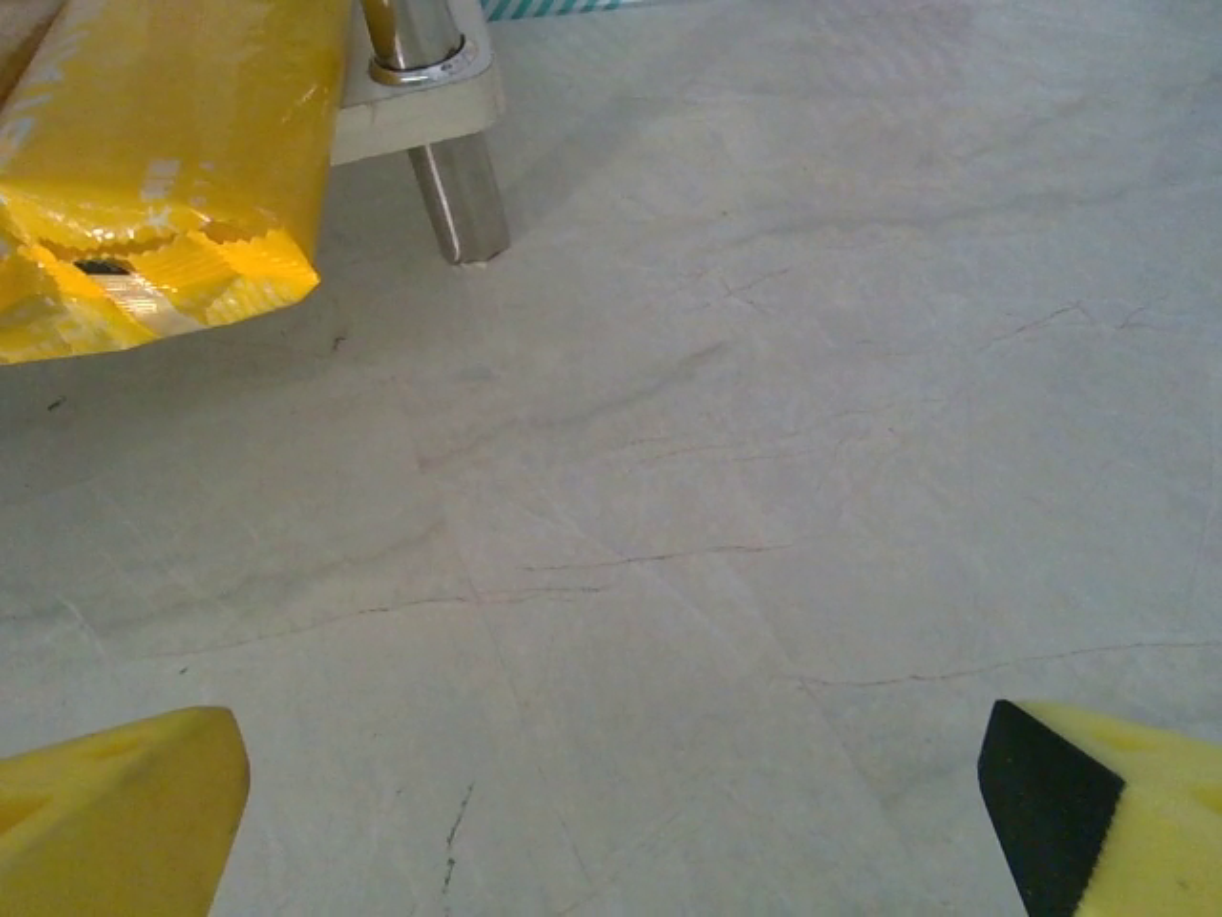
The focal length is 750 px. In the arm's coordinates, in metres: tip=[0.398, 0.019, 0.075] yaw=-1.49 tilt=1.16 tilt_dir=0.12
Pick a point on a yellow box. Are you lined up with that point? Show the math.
Yellow box: at (163, 153)
Where the gripper would land if it went straight down: (646, 859)
Offset right in the picture: about -0.085 m
Offset up in the picture: about 0.106 m
Picture right, in the arm's axes = (cos(yaw), sin(yaw)) = (cos(-1.49), sin(-1.49)) = (0.081, -0.997)
Picture up, in the arm's axes = (-sin(yaw), cos(yaw)) = (0.997, 0.081)
Move = offset right * picture right + offset up * picture up = -0.085 * (0.081, -0.997) + 0.106 * (0.997, 0.081) = (0.099, 0.093) m
Target = tip + move = (0.398, 0.019) + (0.099, 0.093) = (0.497, 0.112) m
Distance to move = sqrt(0.099^2 + 0.093^2) = 0.136 m
Lined up (within 0.02 m)? 0.136 >= 0.02, so no
